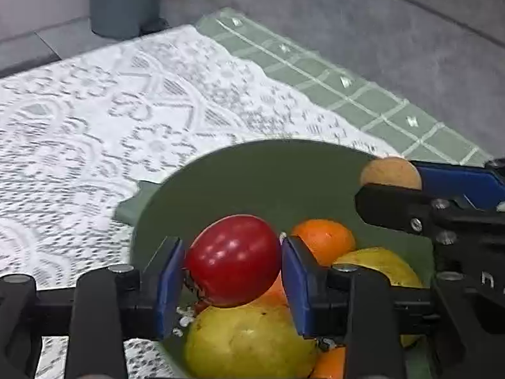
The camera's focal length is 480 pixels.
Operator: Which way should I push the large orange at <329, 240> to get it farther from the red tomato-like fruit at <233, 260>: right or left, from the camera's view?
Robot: Right
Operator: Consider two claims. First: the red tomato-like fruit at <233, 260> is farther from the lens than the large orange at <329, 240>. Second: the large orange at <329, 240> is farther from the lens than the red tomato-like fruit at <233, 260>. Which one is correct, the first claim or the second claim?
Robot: The second claim
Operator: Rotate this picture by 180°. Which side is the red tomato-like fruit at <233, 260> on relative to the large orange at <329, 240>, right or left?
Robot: Right
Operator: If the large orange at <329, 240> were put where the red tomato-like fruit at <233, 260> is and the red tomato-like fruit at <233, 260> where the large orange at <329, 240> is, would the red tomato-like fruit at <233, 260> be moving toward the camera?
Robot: No
